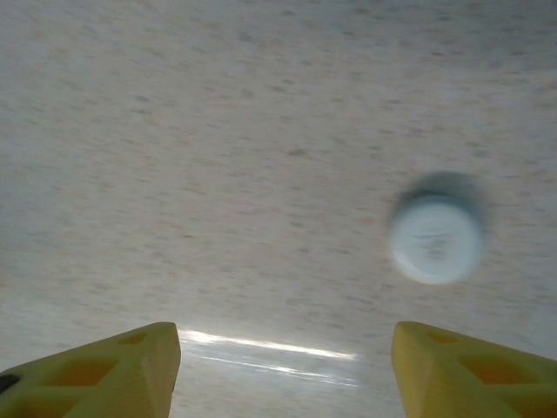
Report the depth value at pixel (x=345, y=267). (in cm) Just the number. 21.3
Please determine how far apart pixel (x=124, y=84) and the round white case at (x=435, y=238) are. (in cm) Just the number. 21.4
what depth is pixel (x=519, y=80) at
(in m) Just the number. 0.176
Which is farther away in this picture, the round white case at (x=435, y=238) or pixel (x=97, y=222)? pixel (x=97, y=222)
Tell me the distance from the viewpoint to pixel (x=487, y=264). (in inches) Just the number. 7.7
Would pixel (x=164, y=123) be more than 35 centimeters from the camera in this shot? no
